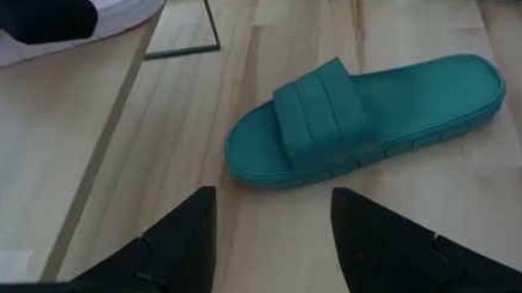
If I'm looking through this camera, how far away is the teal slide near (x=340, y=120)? About 33 cm from the camera.
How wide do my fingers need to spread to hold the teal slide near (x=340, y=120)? Looks like 8 cm.
